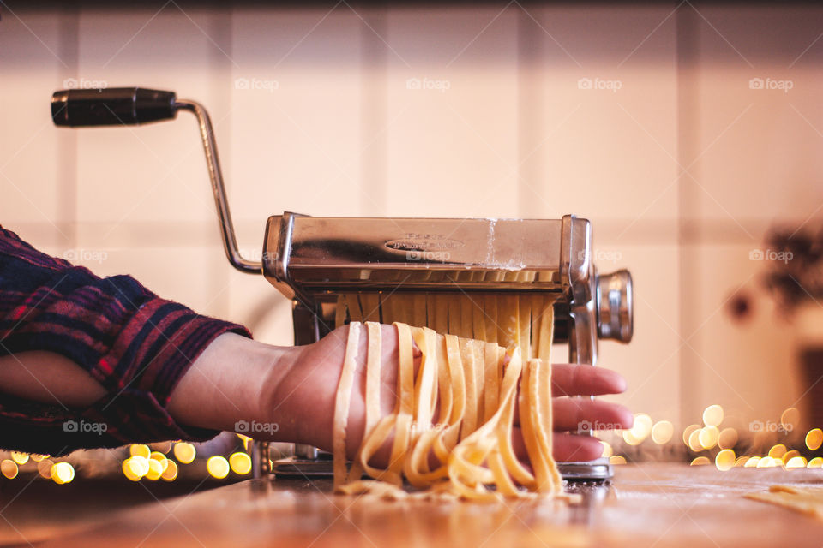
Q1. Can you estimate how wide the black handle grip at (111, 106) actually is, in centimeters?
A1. 2.4

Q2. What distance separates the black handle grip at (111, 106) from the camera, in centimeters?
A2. 63.3

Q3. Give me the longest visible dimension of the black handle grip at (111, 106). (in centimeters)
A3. 7.7

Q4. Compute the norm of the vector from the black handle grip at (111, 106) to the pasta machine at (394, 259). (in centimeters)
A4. 23.1

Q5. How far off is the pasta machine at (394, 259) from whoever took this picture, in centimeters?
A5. 52.5

